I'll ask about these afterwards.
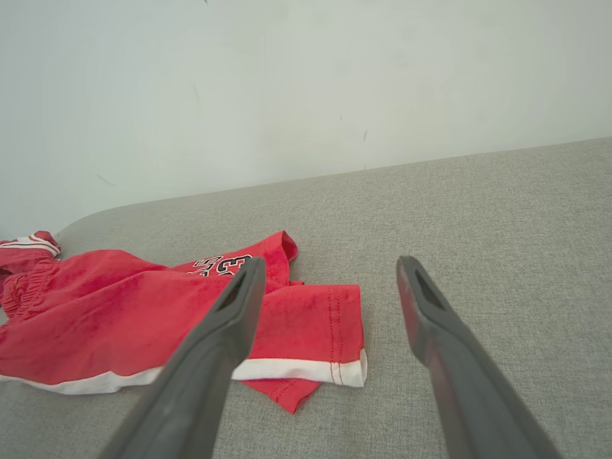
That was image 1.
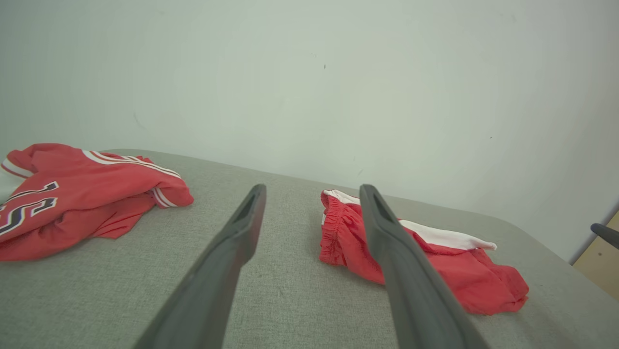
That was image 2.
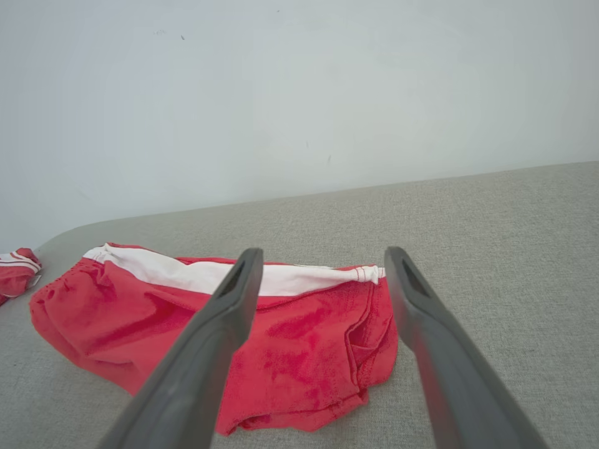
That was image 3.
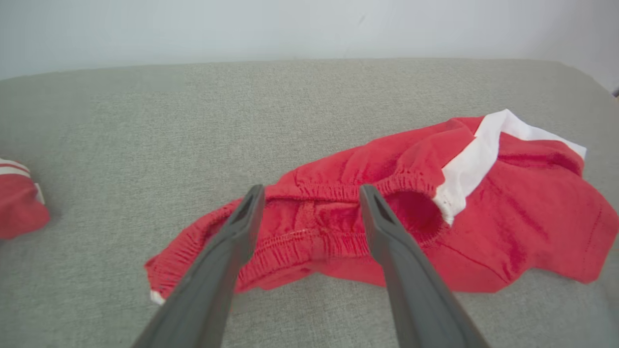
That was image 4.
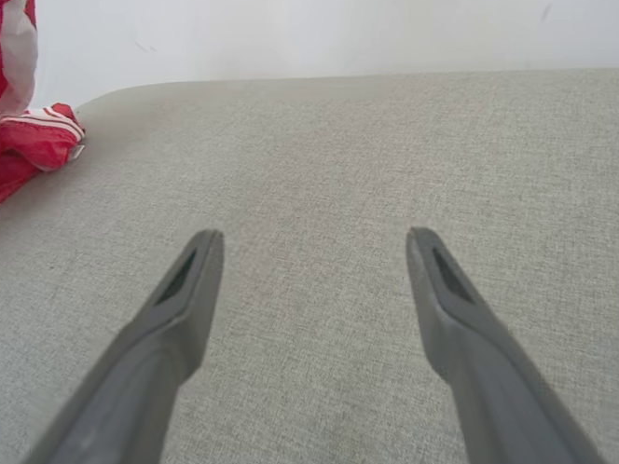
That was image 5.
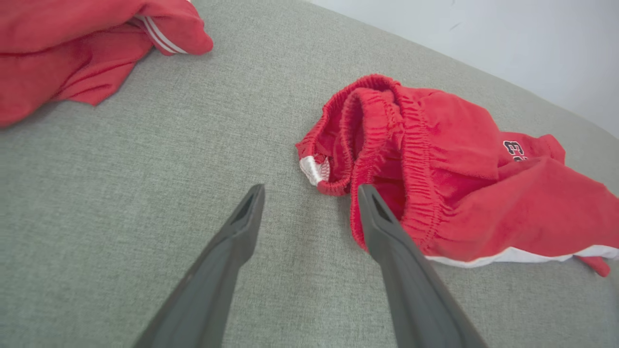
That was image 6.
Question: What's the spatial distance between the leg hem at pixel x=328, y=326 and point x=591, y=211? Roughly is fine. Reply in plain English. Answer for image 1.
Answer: Around 23 cm, point to point.

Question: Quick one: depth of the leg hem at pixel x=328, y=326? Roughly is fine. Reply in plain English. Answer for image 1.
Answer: The camera is 19 cm from the leg hem at pixel x=328, y=326.

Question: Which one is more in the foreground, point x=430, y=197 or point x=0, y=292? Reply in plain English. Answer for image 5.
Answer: Point x=430, y=197 sits closer.

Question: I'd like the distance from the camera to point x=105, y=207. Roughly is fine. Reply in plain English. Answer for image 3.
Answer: Close to 73 cm.

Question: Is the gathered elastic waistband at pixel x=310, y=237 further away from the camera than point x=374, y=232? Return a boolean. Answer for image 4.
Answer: True

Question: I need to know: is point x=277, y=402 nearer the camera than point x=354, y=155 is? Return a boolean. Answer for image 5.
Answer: True

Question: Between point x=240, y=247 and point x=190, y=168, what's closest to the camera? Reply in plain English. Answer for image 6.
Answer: I'd say point x=240, y=247.

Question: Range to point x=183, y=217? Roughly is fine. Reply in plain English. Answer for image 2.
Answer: Close to 29 cm.

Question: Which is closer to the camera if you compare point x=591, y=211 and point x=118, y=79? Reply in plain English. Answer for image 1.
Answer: The nearer one is point x=591, y=211.

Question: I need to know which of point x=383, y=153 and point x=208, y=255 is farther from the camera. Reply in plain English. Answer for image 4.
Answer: Point x=383, y=153 is the farther one.

